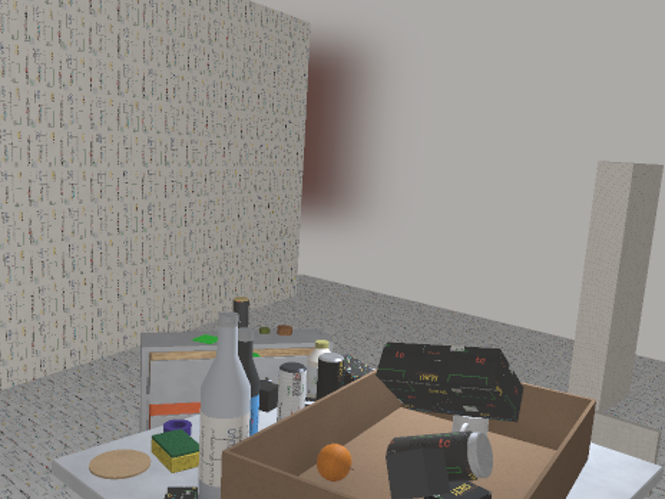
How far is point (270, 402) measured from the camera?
4.615 ft

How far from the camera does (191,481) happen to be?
110.1cm

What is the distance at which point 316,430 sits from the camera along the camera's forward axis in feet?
3.825

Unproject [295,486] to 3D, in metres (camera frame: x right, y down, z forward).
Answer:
(-0.049, 0.320, 0.891)

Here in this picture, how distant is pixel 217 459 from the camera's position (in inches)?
39.44

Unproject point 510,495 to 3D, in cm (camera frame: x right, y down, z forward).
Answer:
(29.8, 41.4, 111.6)

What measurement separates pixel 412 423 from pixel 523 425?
22.2 centimetres

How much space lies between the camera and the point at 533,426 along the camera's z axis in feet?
4.331

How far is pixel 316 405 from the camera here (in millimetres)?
1154

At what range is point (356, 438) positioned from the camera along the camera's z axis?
130.0 centimetres

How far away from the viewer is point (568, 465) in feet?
3.597

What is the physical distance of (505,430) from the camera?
1.352 meters

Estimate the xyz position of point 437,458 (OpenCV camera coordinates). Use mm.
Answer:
(153, 305, 969)
